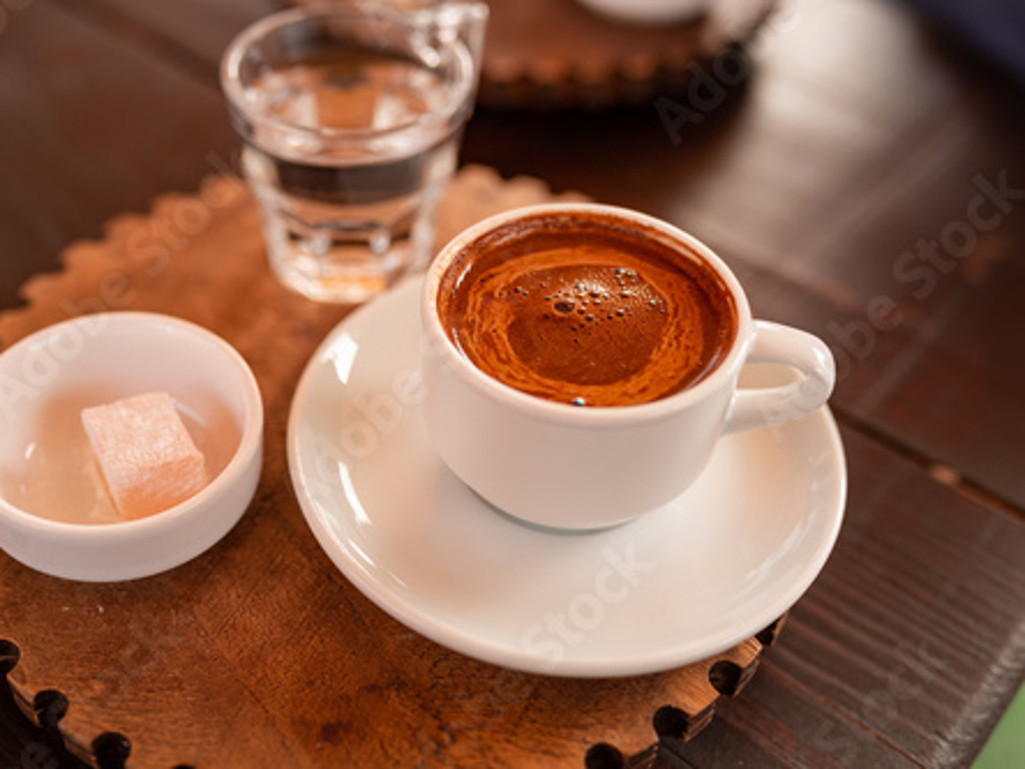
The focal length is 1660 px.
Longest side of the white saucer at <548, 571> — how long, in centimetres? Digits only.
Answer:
11.2
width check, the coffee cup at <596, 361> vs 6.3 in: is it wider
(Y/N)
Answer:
N
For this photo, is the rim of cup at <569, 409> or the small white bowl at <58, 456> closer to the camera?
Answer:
rim of cup
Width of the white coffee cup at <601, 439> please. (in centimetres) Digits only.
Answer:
6.4
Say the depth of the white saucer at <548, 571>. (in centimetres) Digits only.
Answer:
34.3
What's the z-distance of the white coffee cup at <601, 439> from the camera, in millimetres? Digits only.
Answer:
321
